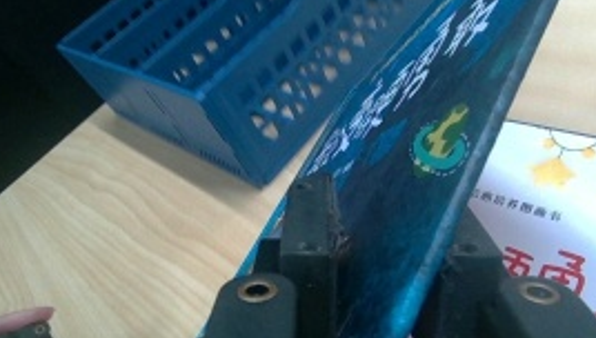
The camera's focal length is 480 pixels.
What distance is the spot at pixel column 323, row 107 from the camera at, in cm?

37.1

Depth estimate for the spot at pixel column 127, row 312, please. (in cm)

32.5

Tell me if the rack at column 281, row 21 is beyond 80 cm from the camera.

No

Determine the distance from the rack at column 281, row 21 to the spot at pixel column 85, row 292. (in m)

0.238

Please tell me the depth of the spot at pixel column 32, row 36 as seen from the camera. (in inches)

43.6

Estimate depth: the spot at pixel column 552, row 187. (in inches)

10.1

